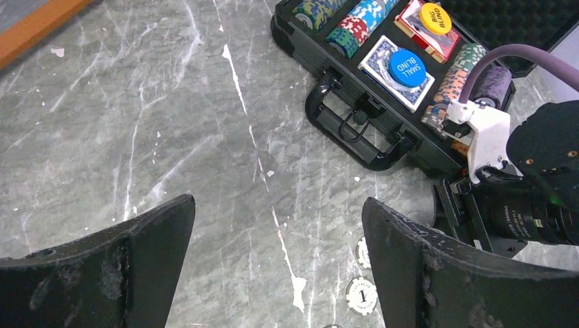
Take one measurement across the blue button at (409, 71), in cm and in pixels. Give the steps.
Actual size ≈ 4.9 cm
Endpoints: (392, 54), (421, 83)
Size in the image = √((421 − 392)² + (83 − 54)²) = 41 px
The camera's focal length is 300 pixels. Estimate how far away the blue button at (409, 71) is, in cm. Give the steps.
Depth = focal length × actual size ÷ size in the image = 300 × 4.9 ÷ 41 = 35.9 cm
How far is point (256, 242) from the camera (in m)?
0.314
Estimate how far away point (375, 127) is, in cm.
39.4
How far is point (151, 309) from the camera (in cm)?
10.3
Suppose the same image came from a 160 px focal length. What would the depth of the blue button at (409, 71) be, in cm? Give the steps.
Depth = focal length × actual size ÷ size in the image = 160 × 4.9 ÷ 41 = 19.1 cm
